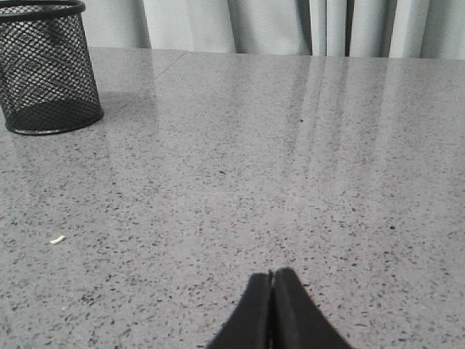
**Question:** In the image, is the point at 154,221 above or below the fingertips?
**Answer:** above

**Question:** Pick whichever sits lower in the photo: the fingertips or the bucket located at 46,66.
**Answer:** the fingertips

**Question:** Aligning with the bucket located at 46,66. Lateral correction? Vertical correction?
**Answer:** left by 18.1 centimetres, then up by 4.4 centimetres

